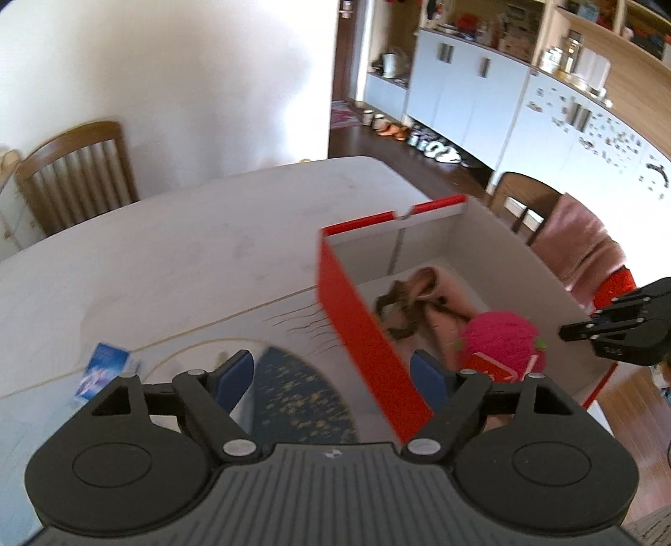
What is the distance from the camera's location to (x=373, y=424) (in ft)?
0.922

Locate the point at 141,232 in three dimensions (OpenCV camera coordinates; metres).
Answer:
(-0.299, -0.075, 0.422)

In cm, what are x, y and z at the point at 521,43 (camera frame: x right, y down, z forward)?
(121.3, -152.0, 130.6)

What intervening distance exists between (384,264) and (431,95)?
2252 millimetres

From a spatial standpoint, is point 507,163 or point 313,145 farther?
point 507,163

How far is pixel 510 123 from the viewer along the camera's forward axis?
1561 mm

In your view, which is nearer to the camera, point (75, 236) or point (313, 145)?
point (75, 236)

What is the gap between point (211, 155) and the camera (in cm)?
111.7

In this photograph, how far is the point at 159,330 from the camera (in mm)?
324

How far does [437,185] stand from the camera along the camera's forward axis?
1.981 m

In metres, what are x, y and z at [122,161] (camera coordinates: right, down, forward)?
(-0.713, -0.400, 0.832)

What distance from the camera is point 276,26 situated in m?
0.844

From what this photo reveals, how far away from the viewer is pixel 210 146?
1086mm

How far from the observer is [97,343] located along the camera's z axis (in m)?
0.299

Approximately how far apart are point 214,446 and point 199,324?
305mm

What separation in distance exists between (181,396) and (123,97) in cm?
115.8

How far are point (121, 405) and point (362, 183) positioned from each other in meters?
0.525

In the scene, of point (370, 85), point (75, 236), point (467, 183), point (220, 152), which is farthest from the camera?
point (370, 85)

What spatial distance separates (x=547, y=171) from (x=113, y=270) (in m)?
2.037

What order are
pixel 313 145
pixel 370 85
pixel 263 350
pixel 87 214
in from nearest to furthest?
pixel 263 350 < pixel 87 214 < pixel 313 145 < pixel 370 85

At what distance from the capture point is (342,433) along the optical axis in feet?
0.896

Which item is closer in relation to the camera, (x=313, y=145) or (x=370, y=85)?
(x=313, y=145)

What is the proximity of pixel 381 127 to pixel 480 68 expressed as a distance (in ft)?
3.380
